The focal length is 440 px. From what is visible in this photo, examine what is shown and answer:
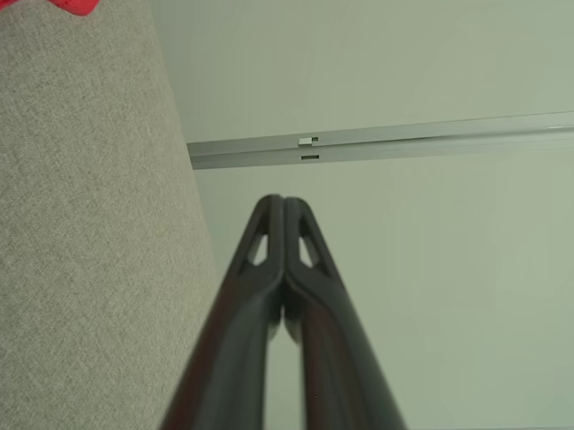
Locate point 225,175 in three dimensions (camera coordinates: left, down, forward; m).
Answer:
(0.122, -0.078, 0.848)

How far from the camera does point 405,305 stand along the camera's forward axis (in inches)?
41.22

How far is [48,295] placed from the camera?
0.660 ft

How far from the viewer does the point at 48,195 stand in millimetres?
201

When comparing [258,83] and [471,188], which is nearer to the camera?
[258,83]

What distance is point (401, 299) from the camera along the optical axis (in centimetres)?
103.6

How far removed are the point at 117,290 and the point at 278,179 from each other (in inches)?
23.76

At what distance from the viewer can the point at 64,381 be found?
0.702 feet

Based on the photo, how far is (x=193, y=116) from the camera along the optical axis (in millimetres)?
760

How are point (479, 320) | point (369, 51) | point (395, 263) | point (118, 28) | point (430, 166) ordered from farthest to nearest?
point (479, 320)
point (395, 263)
point (430, 166)
point (369, 51)
point (118, 28)

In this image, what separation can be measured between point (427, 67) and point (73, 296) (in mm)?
651

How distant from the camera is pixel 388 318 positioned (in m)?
1.074

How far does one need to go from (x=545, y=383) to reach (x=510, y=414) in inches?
6.31

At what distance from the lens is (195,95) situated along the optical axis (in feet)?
2.415

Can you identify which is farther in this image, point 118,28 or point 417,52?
point 417,52

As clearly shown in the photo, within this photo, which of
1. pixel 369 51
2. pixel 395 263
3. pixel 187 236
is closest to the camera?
pixel 187 236

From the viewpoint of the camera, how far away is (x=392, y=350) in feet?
3.753

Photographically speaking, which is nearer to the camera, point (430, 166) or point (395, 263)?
point (430, 166)

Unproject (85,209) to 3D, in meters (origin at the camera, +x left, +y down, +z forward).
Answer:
(0.109, -0.003, 0.230)

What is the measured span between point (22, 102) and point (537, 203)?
923 millimetres

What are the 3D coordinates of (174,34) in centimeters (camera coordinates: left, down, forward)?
(18.0, -29.1, 67.1)

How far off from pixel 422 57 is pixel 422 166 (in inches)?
8.40

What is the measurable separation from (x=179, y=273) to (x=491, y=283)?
0.846 meters
